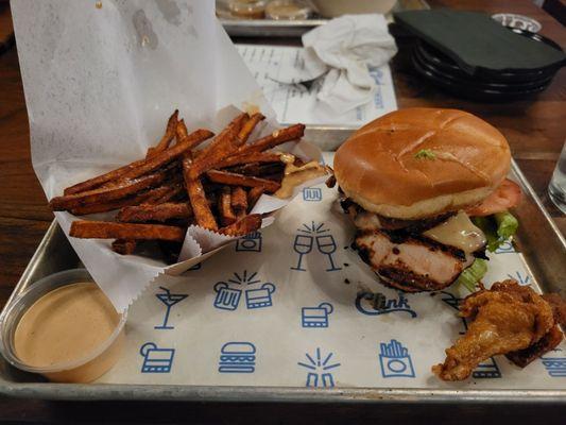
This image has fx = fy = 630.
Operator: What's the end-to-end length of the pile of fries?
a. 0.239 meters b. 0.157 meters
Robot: b.
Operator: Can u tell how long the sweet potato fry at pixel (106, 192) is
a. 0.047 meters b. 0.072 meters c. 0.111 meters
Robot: b.
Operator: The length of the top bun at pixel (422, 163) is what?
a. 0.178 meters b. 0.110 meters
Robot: b.
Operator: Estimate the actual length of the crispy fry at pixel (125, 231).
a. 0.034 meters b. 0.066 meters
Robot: b.
